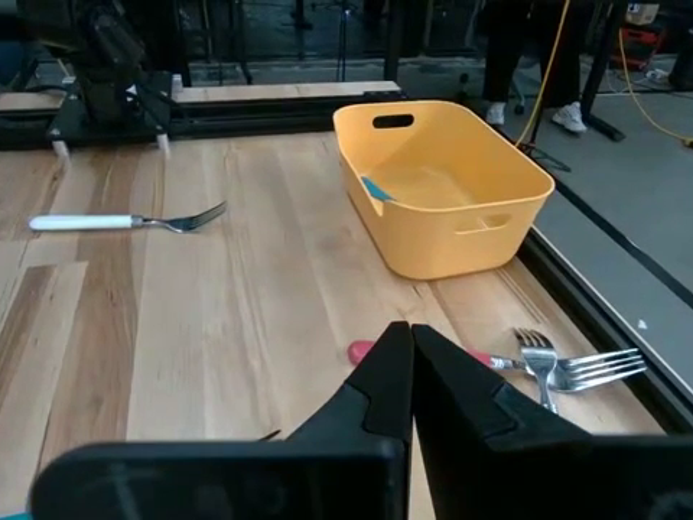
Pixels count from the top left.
Point (596, 358) vs point (664, 52): is the first one nearer the camera? Yes or no? yes
Tell me the distance from the viewpoint to point (331, 36). (in metres) 3.54
depth from camera for point (454, 403)
(in metres) 0.07
From the camera, how far is point (624, 205) (metres)? 2.21
Looking at this photo, what's the depth of point (305, 106) (metres)? 0.65
How far does the camera sit from point (454, 98) (metres)? 3.07
Kindly provide the distance between point (454, 98) and point (305, 106). (in metres) 2.68
